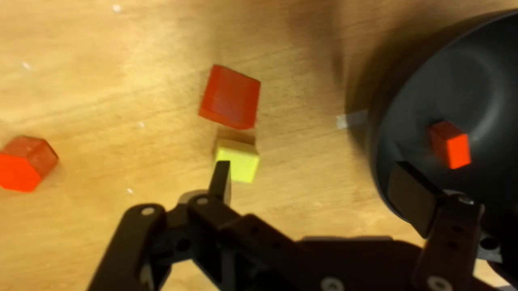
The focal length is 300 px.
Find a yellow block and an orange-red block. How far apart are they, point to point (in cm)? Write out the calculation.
Yellow block: at (236, 152), depth ≈ 24.1 cm
Orange-red block: at (27, 154), depth ≈ 23.2 cm
Offset in the image plane ≈ 16.3 cm
Depth offset = 24.1 - 23.2 = 0.9 cm
Straight-line distance = √(offset in the image plane² + depth offset²) = √(16.3² + 0.9²) = 16.3 cm
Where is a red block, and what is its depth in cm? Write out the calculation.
Pixel: (231, 97)
Edges: (205, 90), (257, 106)
Size in the image = √((257 - 205)² + (106 - 90)²) = 54 px
Physical size ≈ 4.0 cm
Depth = focal length × physical size / size in the image = 300 × 4.0 / 54 = 22.2 cm
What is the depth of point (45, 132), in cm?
25.1
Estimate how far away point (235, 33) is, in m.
0.222
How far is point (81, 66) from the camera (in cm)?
22.6
